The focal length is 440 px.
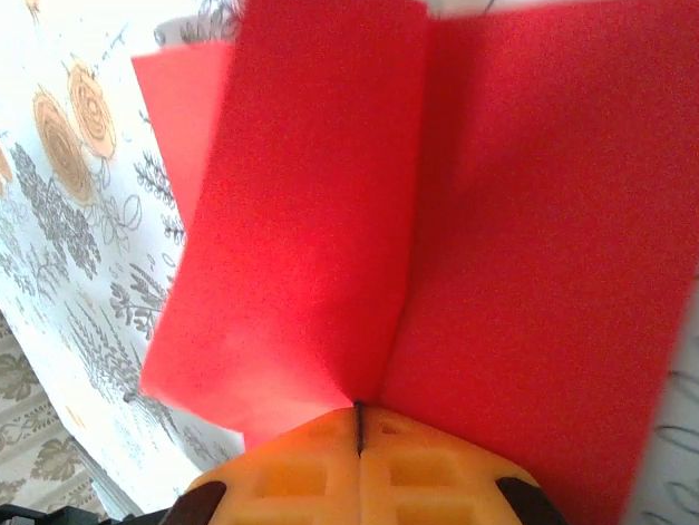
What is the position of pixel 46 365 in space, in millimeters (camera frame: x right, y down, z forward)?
(-323, 109, 462)

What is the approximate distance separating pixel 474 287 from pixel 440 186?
16 millimetres

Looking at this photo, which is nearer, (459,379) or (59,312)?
(459,379)

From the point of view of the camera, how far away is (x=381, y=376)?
85mm

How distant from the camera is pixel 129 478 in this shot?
382mm

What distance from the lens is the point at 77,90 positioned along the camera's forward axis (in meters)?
0.129

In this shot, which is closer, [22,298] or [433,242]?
[433,242]

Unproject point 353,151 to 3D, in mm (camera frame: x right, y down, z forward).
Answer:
(1, -16, 63)

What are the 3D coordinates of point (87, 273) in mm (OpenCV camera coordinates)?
(-122, 5, 203)

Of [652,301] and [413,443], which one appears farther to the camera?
[413,443]

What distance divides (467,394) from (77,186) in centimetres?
16.0

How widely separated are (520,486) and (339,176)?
5.1 cm

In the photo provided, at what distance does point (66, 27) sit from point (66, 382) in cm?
39.2

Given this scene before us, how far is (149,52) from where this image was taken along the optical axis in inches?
3.75

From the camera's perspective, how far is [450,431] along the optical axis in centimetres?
7.6

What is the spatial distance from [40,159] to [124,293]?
67 millimetres

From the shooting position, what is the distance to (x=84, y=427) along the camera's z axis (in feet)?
1.502

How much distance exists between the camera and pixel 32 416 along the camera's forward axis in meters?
0.610

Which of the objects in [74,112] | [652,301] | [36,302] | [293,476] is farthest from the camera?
[36,302]

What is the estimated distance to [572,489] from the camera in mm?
64

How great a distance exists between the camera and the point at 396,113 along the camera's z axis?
0.198ft

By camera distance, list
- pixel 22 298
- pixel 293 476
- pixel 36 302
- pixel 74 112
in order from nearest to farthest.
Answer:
pixel 293 476, pixel 74 112, pixel 36 302, pixel 22 298
